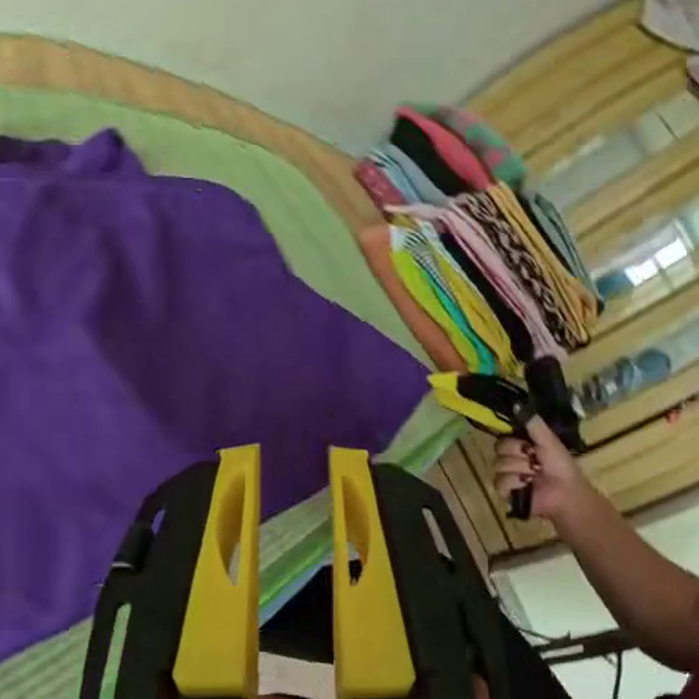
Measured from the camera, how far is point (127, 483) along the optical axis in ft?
0.832

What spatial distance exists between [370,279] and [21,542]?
3.179 ft

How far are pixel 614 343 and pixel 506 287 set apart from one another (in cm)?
143.1

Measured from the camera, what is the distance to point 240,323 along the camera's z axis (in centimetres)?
47.9

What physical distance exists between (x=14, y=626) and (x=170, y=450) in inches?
7.52

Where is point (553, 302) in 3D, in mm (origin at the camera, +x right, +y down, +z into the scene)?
(508, -141, 931)

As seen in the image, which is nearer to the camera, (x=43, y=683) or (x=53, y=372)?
(x=43, y=683)

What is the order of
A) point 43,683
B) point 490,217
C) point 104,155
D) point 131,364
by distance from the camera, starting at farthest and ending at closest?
point 490,217 → point 104,155 → point 131,364 → point 43,683

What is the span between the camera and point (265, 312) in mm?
531

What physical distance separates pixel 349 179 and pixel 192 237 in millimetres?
1199

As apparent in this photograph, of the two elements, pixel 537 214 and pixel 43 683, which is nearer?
pixel 43 683

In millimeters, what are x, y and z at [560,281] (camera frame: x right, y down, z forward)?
(529, -195, 932)

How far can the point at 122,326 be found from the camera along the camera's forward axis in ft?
1.139

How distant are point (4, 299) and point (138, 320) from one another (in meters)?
0.137

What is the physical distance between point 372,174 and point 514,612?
102.66 inches

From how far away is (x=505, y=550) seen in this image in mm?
2248

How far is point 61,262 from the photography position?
335 millimetres

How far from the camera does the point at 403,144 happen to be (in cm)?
161.1

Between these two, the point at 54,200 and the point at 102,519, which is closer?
the point at 102,519

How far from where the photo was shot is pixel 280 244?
80.0 centimetres

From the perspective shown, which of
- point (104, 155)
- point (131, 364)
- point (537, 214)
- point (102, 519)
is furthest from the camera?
point (537, 214)

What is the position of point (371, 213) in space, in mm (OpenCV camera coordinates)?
(92, -526, 1493)

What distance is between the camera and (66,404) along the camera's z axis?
0.845 ft
